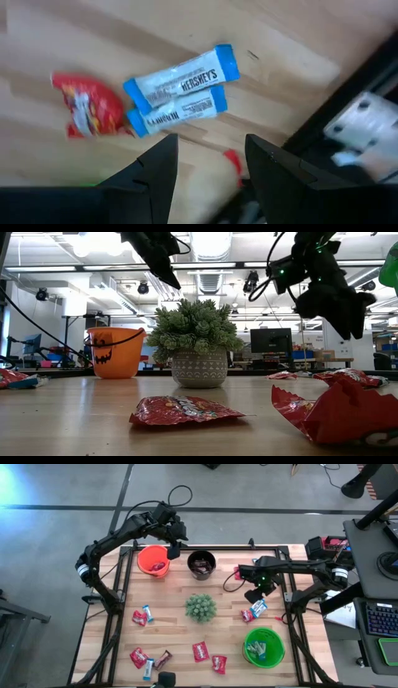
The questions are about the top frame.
### Gripper needs to go left or right to reach the red packet at 90,112?
Left, I think.

### How far ahead of the fingertips, along the approach axis, is the red packet at 90,112 in centimeters?
5.5 cm from the fingertips.

